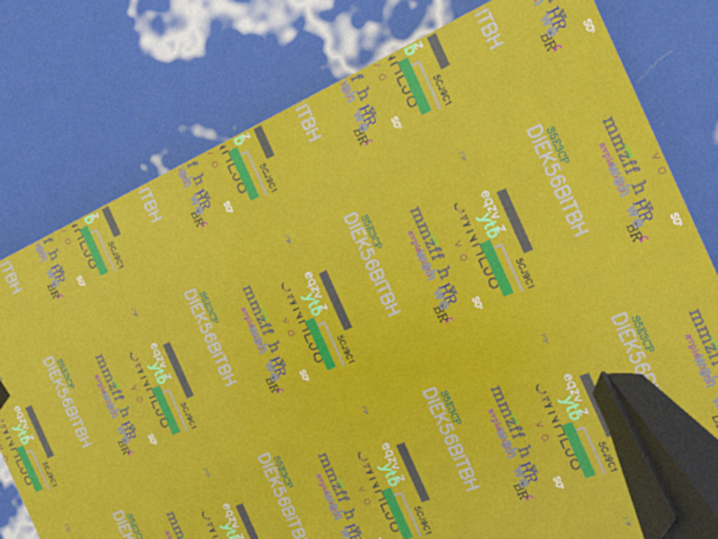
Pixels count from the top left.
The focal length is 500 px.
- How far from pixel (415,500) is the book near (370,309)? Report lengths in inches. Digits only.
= 2.2
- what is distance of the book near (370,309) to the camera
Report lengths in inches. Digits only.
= 5.6
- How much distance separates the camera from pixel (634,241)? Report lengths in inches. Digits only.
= 5.1
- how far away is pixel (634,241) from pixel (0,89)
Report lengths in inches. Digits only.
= 7.9
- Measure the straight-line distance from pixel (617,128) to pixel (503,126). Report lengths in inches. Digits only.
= 1.1
